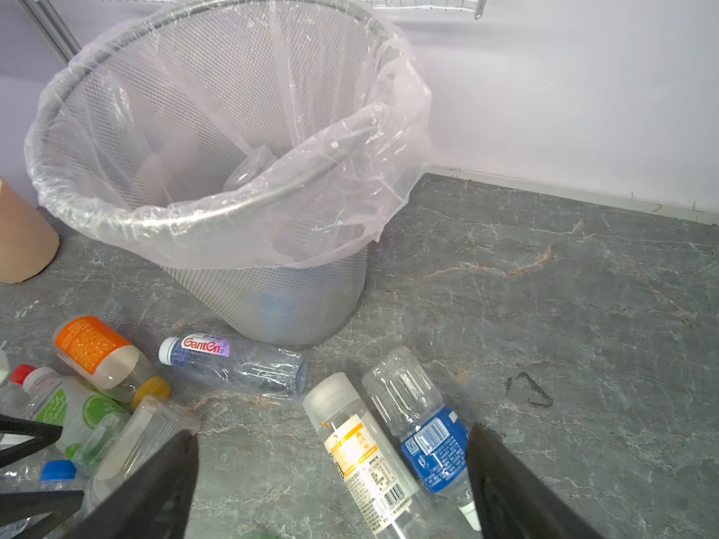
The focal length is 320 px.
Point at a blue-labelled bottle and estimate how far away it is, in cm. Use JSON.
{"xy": [428, 427], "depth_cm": 30.1}
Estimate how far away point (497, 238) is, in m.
0.465
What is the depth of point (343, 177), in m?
0.185
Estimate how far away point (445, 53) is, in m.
0.429
